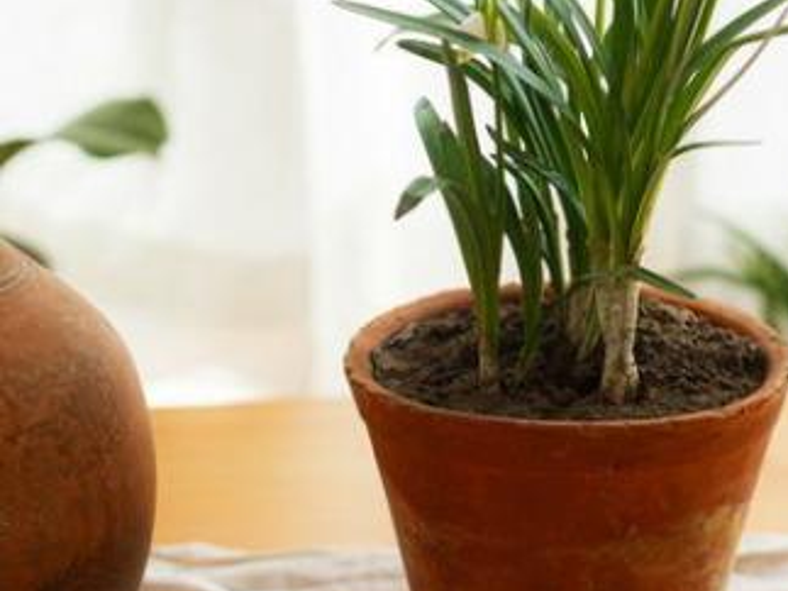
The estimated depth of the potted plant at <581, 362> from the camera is 0.750 m.
